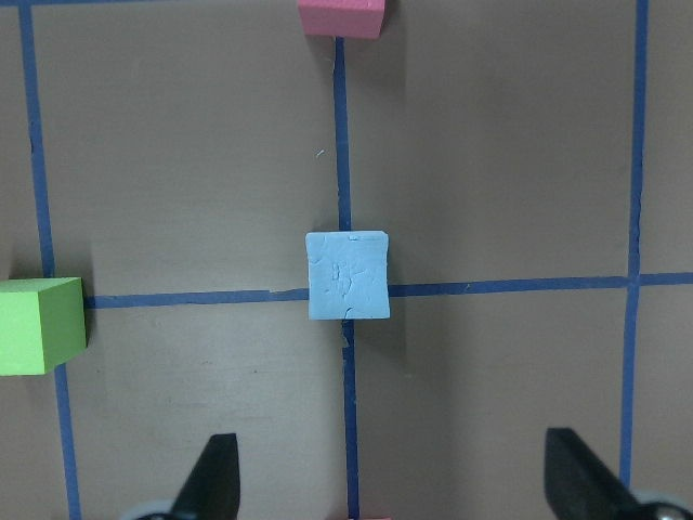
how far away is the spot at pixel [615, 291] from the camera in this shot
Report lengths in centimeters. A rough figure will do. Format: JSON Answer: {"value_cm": 42}
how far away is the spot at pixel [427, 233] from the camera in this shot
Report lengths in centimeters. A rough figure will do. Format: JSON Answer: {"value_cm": 41}
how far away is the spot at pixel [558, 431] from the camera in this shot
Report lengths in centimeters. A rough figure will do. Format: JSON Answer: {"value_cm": 14}
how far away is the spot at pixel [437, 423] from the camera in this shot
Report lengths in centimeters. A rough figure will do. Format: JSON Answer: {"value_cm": 43}
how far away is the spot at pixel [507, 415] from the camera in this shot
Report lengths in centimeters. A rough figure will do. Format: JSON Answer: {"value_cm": 43}
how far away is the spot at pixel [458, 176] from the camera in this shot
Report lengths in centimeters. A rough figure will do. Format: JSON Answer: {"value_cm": 41}
